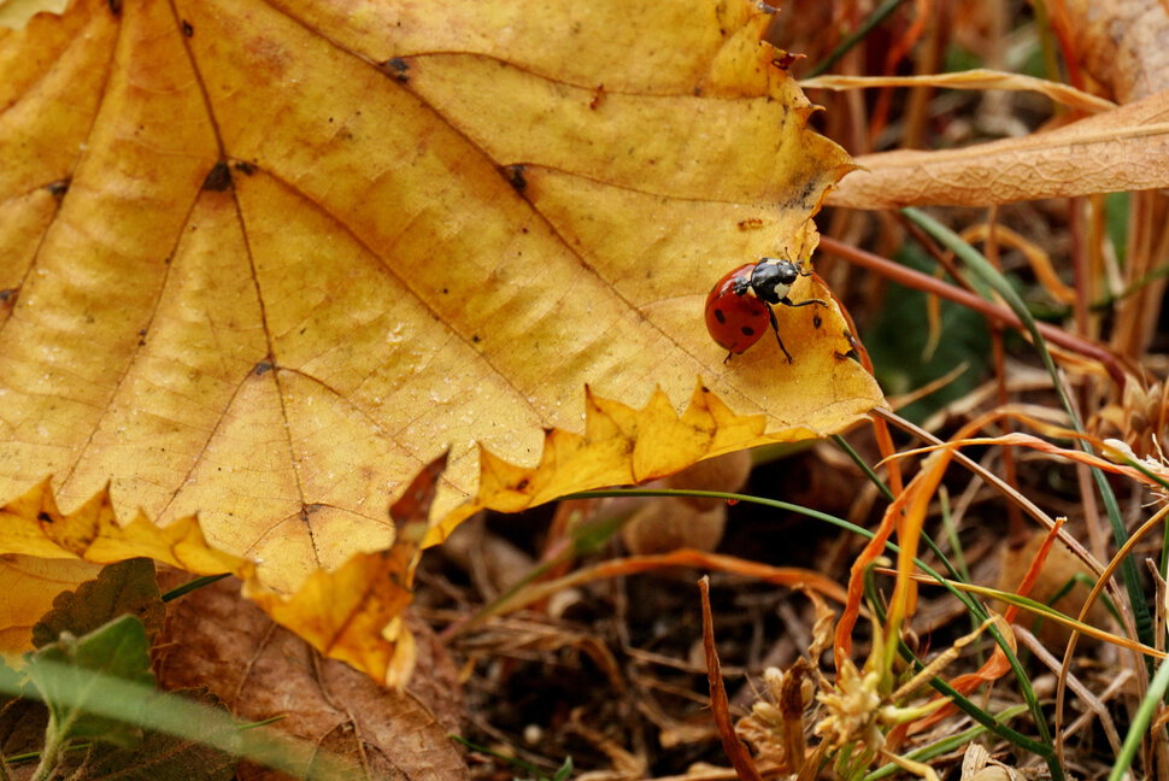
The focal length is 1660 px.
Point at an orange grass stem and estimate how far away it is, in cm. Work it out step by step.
Location: (971, 301)
Edge pixels: (820, 239), (1123, 371)
Apparent size = sqrt((1123 - 820)^2 + (371 - 239)^2) = 331 px
Actual size: about 2.7 cm
Distance from the camera = focal length * actual size / apparent size = 1660 * 2.7 / 331 = 13.5 cm
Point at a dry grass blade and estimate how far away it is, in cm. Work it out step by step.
Location: (971, 82)
Edge pixels: (803, 80), (1114, 104)
Apparent size = sqrt((1114 - 803)^2 + (104 - 80)^2) = 312 px
Actual size: about 2.4 cm
Distance from the camera = focal length * actual size / apparent size = 1660 * 2.4 / 312 = 12.8 cm
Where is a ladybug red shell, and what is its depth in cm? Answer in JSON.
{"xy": [751, 304], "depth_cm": 10.8}
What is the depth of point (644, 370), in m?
0.112
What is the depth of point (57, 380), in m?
0.113
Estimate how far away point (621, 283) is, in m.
0.114
